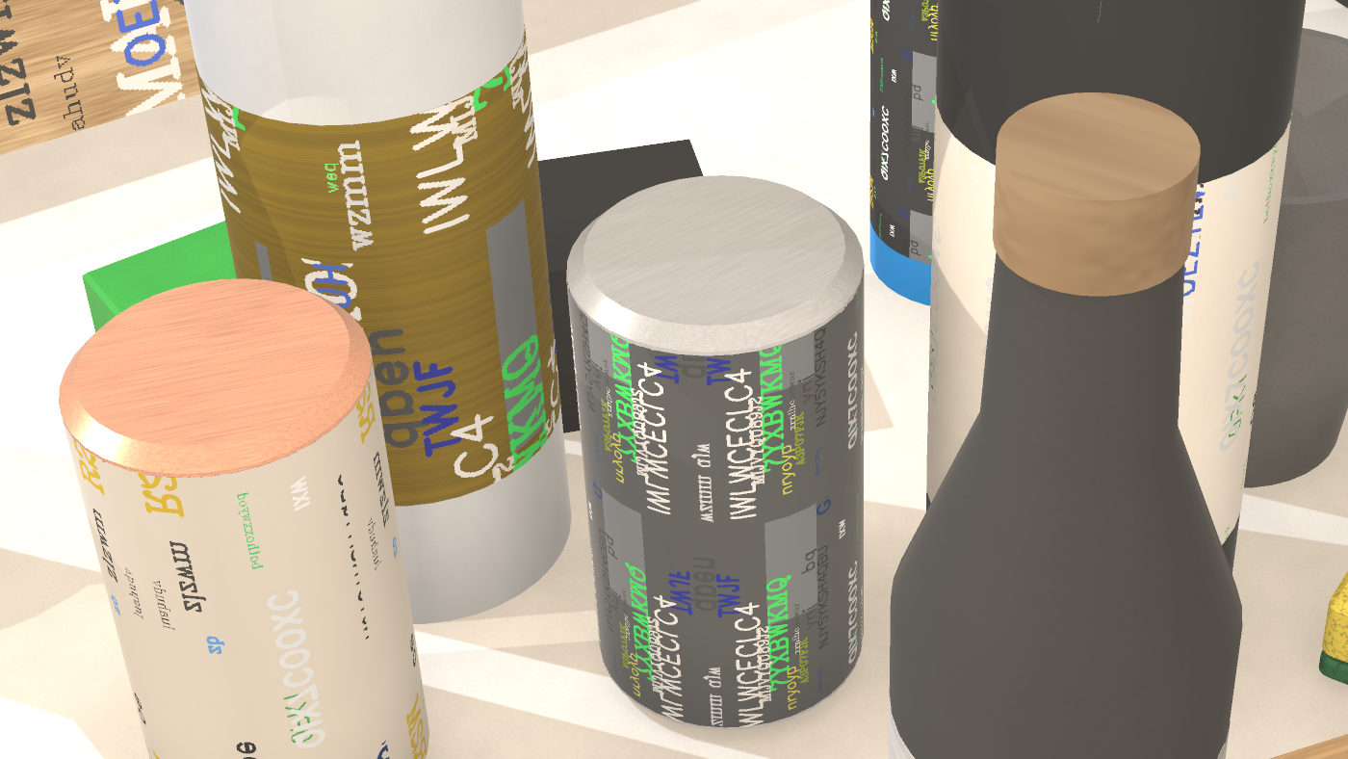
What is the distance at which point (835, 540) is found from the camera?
0.561 metres

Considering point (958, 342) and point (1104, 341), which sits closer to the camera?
point (1104, 341)

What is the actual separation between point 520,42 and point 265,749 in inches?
6.66

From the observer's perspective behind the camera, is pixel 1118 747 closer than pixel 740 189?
Yes

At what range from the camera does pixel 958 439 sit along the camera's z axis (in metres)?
0.560

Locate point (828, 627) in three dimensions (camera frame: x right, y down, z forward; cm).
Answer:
(3.7, 5.9, 57.5)

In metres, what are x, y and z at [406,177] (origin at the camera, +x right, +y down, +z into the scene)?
(-0.060, -0.045, 0.541)

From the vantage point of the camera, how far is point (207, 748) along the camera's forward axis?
1.771 ft

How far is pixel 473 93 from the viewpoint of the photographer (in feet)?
1.770

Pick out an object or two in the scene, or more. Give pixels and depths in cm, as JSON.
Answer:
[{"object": "can", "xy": [247, 525], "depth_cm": 49.9}]

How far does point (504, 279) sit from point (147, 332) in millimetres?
91

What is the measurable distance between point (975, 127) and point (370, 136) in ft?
0.434

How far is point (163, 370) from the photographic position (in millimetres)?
510

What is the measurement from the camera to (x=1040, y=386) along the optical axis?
1.226ft

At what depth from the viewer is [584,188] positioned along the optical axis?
0.679m

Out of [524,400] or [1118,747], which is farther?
[524,400]

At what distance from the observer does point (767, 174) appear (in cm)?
78.1
